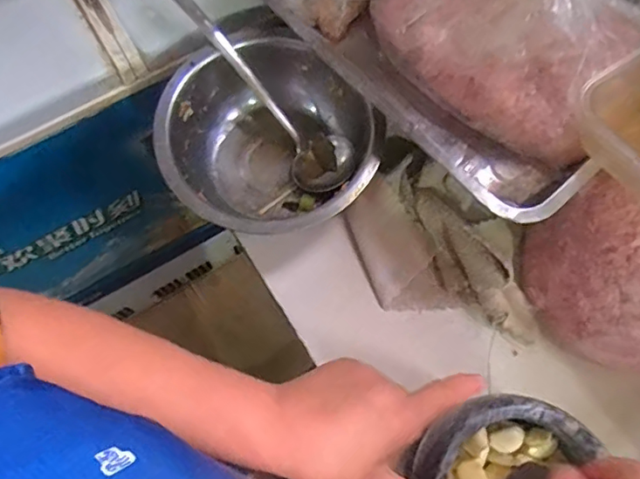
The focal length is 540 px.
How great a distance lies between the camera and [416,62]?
1.640 ft

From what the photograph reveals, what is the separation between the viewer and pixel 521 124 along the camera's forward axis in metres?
0.476

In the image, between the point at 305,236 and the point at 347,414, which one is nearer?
the point at 347,414

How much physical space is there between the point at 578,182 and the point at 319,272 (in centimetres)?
25.6

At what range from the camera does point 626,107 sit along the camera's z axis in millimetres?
464

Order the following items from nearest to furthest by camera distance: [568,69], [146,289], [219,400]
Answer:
[219,400] < [568,69] < [146,289]

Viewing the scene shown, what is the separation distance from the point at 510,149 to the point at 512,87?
60 millimetres

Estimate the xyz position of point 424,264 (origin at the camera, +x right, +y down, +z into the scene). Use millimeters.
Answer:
(109, 26, 566)

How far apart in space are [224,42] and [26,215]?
37.7 centimetres

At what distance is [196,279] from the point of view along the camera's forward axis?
1.417 m

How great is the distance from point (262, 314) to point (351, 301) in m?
0.958

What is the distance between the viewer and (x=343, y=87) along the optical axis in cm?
59.0

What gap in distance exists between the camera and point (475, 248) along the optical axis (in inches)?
20.98

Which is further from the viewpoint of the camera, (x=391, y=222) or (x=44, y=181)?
(x=44, y=181)

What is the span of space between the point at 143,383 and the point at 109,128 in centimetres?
42.0

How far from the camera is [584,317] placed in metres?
0.503

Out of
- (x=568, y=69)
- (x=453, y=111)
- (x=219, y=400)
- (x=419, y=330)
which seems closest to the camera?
(x=219, y=400)

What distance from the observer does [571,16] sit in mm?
419

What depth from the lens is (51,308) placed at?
346 mm

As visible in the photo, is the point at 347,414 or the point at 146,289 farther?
the point at 146,289

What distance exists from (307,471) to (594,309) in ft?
1.012

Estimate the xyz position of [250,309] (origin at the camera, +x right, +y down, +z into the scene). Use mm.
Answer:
(-192, 191, 1478)

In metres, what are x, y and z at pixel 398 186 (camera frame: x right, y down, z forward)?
(0.084, -0.057, 0.581)
